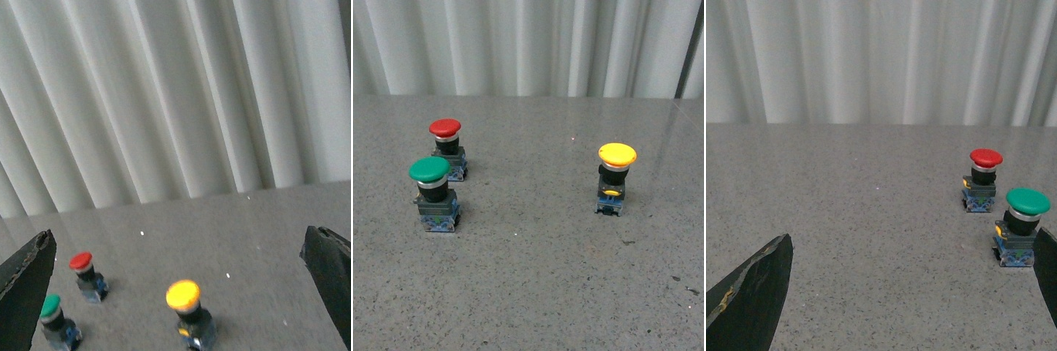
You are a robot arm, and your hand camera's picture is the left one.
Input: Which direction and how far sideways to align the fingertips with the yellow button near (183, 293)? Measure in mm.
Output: Right by 33 millimetres.
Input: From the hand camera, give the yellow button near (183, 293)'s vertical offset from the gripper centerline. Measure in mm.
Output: Down by 212 millimetres.
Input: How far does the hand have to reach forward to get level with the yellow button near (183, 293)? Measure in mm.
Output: 143 millimetres.
